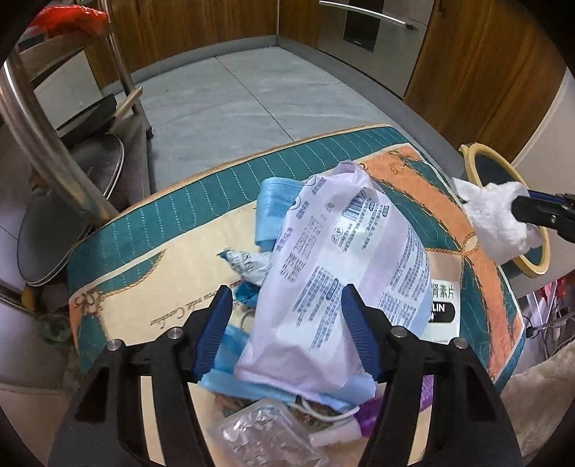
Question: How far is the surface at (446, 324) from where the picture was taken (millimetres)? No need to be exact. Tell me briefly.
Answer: Depth: 156 mm.

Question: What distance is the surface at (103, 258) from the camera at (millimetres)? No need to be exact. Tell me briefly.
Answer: I'd estimate 175 mm.

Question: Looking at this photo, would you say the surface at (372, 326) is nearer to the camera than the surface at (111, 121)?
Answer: Yep.

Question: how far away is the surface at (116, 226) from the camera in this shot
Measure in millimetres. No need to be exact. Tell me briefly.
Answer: 189 mm.

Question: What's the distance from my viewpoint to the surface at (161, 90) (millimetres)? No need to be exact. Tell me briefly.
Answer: It's about 807 mm away.

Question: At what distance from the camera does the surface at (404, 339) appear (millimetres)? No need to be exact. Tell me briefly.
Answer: Depth: 66 mm.

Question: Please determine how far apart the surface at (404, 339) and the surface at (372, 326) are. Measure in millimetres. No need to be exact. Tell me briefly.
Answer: About 15 mm apart.

